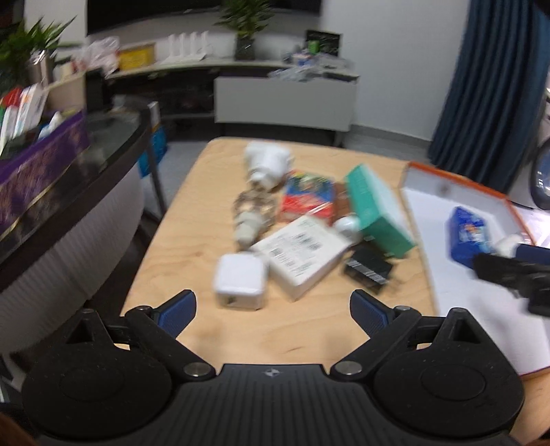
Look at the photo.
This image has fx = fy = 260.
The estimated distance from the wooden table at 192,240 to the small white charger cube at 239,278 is 9.3 cm.
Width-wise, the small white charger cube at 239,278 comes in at 4.4 cm.
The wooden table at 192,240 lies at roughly 27.2 cm from the camera.
